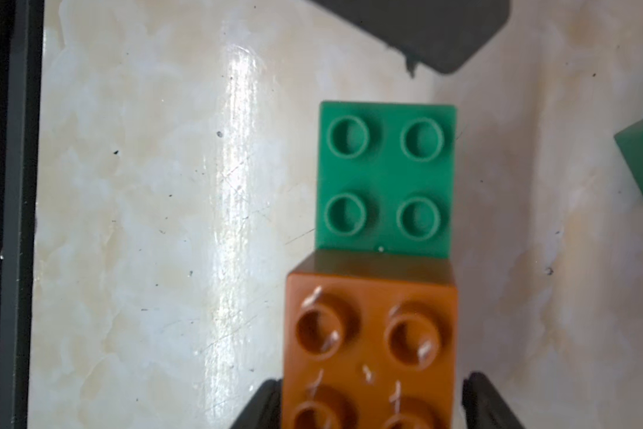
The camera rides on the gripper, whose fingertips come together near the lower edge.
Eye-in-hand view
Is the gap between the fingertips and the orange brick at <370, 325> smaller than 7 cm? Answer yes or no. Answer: Yes.
